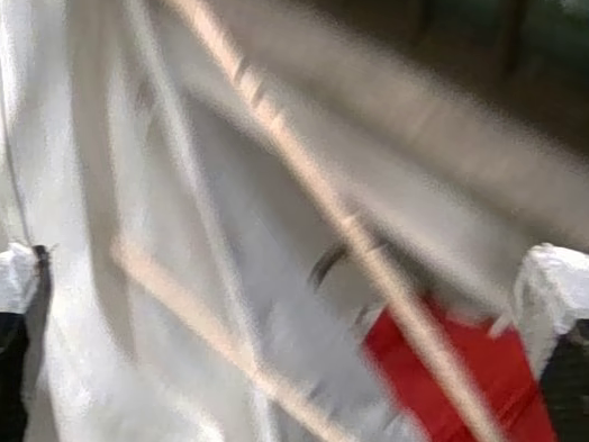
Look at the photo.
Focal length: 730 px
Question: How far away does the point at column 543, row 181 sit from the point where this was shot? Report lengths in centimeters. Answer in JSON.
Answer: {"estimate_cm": 81.7}

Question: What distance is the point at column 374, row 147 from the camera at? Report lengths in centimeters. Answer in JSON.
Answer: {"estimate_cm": 96.6}

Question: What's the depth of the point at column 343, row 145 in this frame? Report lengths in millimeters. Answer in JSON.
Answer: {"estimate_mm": 1019}

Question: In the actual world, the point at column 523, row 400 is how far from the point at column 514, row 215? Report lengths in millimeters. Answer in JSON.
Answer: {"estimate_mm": 302}

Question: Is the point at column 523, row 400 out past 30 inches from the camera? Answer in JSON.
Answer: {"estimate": false}

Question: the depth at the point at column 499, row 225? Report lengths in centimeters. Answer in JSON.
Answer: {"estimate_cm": 86.3}

